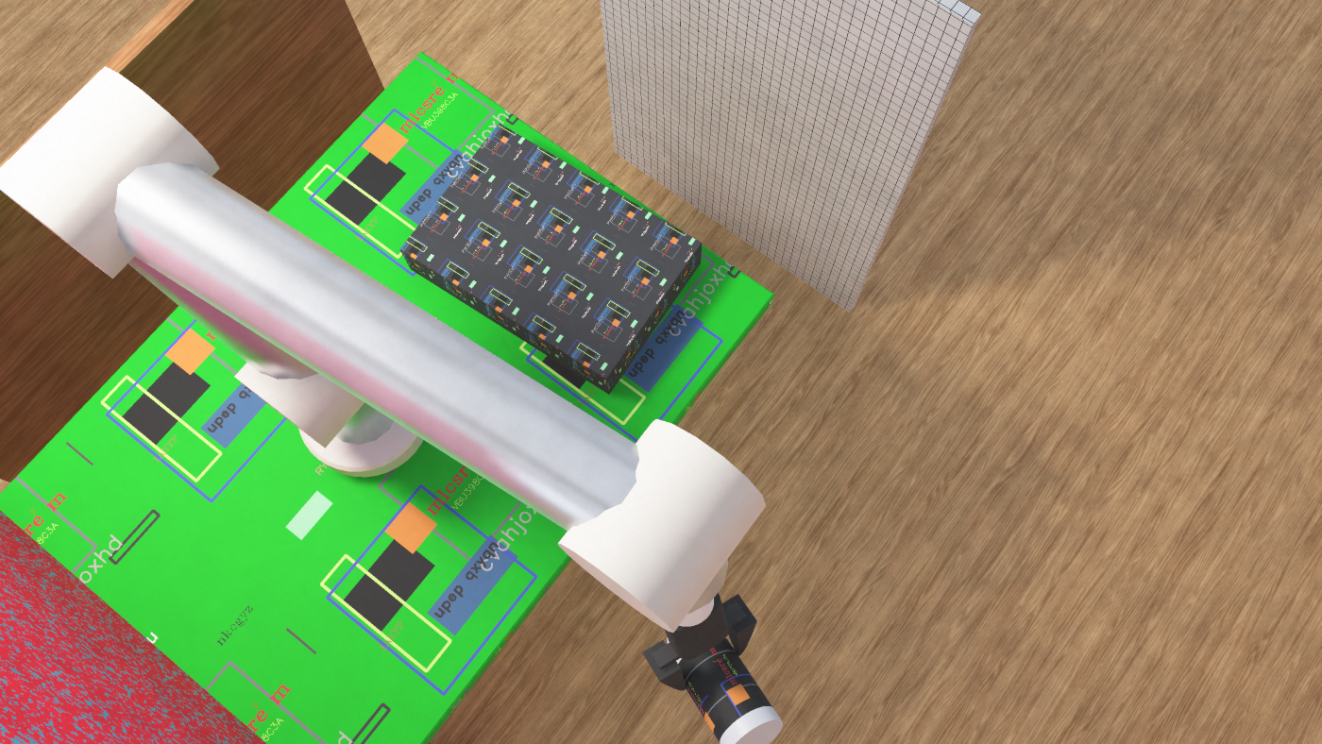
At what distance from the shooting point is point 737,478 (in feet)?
2.651

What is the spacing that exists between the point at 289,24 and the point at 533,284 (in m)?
0.503

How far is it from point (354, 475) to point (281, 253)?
1.535 feet

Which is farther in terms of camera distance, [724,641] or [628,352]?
[628,352]

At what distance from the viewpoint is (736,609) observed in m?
1.006

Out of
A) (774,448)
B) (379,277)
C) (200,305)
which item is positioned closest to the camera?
(200,305)

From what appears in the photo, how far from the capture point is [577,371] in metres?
1.266

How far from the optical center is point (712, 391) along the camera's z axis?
2.090 meters

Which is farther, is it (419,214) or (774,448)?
(774,448)

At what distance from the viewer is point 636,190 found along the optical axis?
2.219 metres

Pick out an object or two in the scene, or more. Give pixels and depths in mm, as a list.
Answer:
- bottle (729, 697): 1013 mm

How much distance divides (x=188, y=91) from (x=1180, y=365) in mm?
1752

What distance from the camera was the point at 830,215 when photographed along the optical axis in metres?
1.864

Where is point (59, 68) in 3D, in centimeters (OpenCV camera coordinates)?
(-124.8, -63.1, 231.6)

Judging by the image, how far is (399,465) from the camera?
1.243m

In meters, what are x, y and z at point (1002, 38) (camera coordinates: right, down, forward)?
(0.710, -0.695, 2.320)

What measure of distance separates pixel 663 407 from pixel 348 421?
346 mm

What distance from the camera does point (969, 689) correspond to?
6.304 feet
